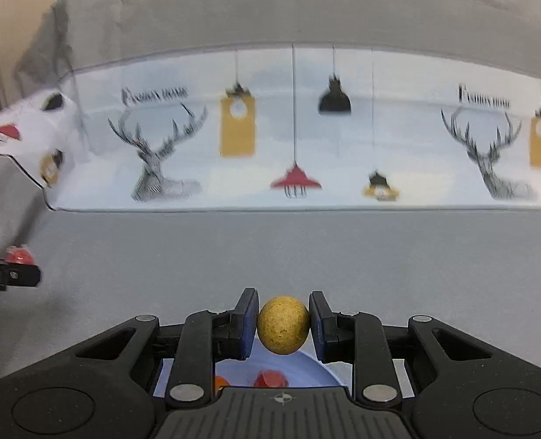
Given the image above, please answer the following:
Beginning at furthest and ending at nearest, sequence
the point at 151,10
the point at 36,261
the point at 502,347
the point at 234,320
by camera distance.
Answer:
the point at 151,10, the point at 36,261, the point at 502,347, the point at 234,320

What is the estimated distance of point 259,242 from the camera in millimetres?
419

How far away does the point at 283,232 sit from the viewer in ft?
1.424

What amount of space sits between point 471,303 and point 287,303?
29.2 centimetres

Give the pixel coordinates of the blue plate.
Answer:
(322, 370)

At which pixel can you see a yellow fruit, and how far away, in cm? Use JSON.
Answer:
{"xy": [283, 324], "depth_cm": 11.8}

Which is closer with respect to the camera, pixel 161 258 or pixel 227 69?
pixel 161 258

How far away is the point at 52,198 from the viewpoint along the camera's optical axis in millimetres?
494

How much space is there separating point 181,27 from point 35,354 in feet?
1.755

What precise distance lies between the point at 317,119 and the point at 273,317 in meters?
0.465

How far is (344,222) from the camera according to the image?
441 mm

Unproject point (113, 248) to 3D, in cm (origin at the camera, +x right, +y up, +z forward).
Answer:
(-21.7, -3.9, 41.9)

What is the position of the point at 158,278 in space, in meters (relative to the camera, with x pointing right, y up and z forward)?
(-0.134, -0.070, 0.376)

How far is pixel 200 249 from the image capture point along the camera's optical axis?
0.414m

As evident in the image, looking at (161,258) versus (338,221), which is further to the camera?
(338,221)

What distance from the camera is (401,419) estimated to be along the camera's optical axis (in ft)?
0.161

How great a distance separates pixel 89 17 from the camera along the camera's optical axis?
0.469 meters

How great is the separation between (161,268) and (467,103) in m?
0.567

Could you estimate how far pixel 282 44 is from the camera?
49.5 centimetres
